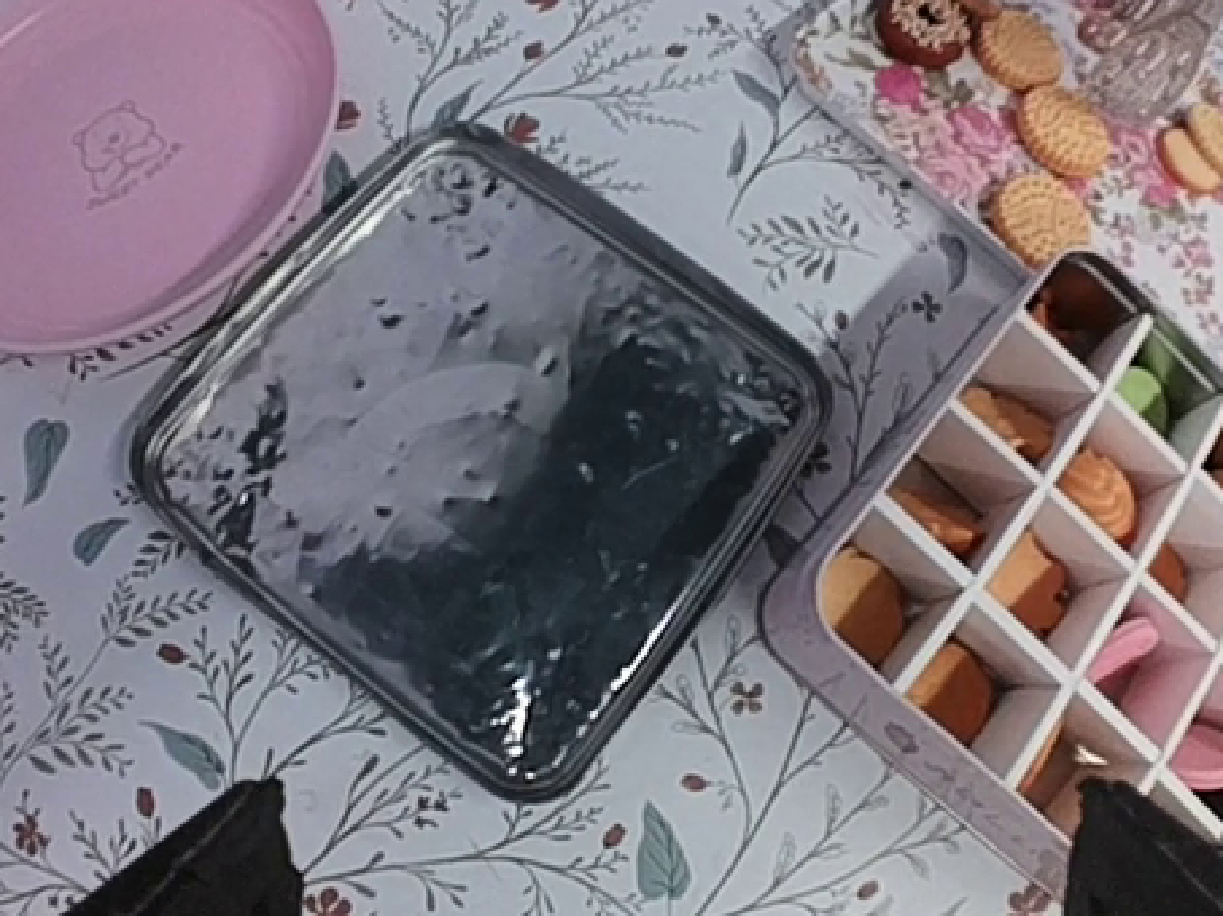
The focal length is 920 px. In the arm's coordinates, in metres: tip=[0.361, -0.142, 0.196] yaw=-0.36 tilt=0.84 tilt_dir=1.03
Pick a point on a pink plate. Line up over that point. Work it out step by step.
Pink plate: at (109, 144)
Where the gripper would land: (569, 771)
Gap right in the picture ~ -0.198 m
Gap up in the picture ~ 0.218 m
Picture right, in the arm's axes = (cos(yaw), sin(yaw)) = (cos(-0.36), sin(-0.36)) = (0.936, -0.352)
Picture up, in the arm's axes = (-sin(yaw), cos(yaw)) = (0.352, 0.936)
Move = gap right * picture right + gap up * picture up = -0.198 * (0.936, -0.352) + 0.218 * (0.352, 0.936) = (-0.109, 0.274) m
Goal = tip + move = (0.361, -0.142) + (-0.109, 0.274) = (0.252, 0.132) m
Distance to move = sqrt((-0.109)**2 + 0.274**2) = 0.295 m
Lined up before the move (within 0.02 m)? 0.295 >= 0.02, so no
